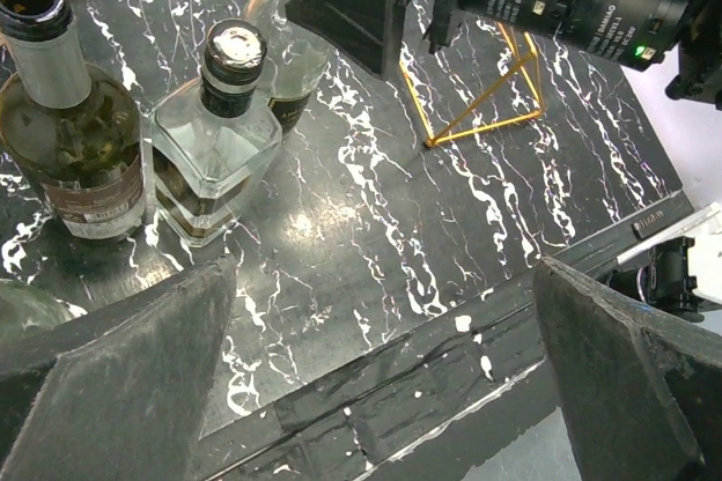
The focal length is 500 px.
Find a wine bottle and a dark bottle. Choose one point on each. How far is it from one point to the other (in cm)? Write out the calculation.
Wine bottle: at (216, 127), depth ≈ 29.2 cm
Dark bottle: at (66, 116), depth ≈ 26.2 cm
Gap across the image ≈ 7.0 cm
Depth gap = 29.2 - 26.2 = 3.0 cm
Straight-line distance = √(gap across the image² + depth gap²) = √(7.0² + 3.0²) = 7.6 cm
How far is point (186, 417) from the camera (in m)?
0.114
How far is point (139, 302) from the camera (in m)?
0.102
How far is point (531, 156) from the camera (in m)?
0.680
